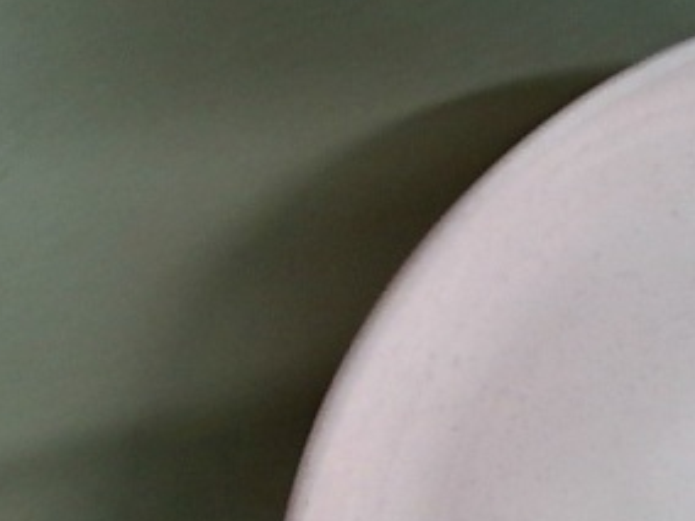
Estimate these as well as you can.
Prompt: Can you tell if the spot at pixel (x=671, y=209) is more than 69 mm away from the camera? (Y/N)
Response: Y

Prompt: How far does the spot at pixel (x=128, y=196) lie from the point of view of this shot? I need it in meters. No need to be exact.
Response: About 0.18 m

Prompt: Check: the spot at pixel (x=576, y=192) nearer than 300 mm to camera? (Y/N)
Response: Y

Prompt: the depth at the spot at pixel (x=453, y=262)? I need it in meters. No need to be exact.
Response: About 0.15 m

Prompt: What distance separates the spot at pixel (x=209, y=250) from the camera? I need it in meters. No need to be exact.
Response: About 0.19 m

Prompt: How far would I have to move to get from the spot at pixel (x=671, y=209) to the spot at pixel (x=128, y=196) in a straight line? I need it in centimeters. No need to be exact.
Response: About 10 cm

